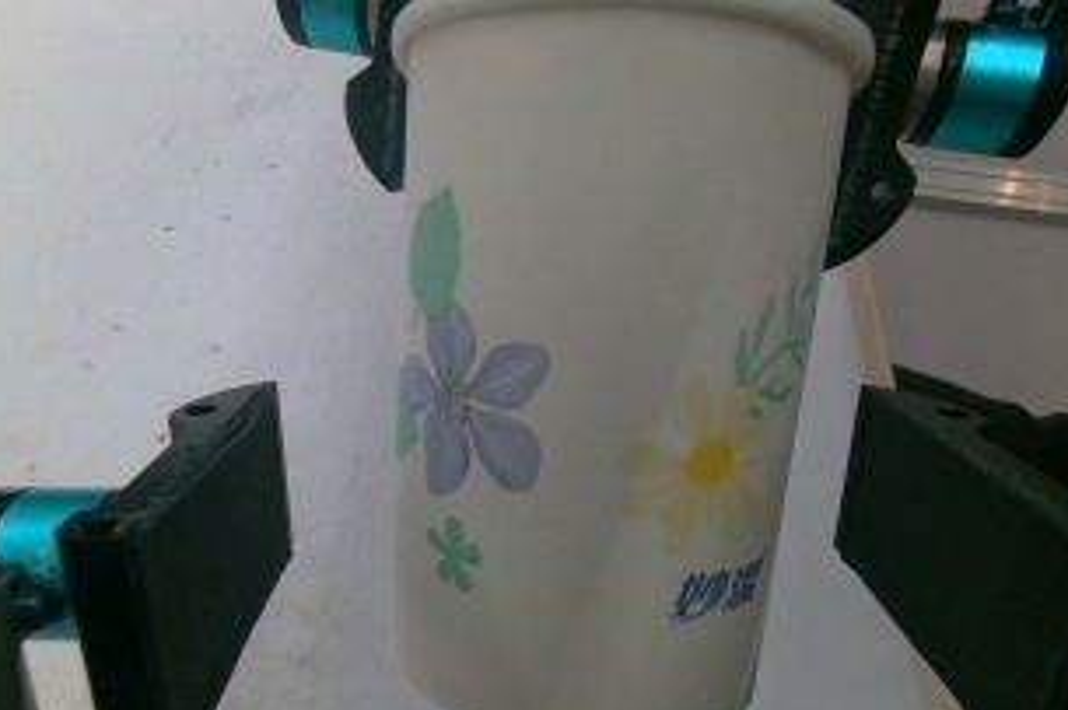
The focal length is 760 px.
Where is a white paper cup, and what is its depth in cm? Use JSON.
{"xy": [628, 120], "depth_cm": 7.5}
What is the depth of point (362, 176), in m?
0.266
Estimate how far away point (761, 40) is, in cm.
7.4
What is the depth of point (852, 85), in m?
0.085
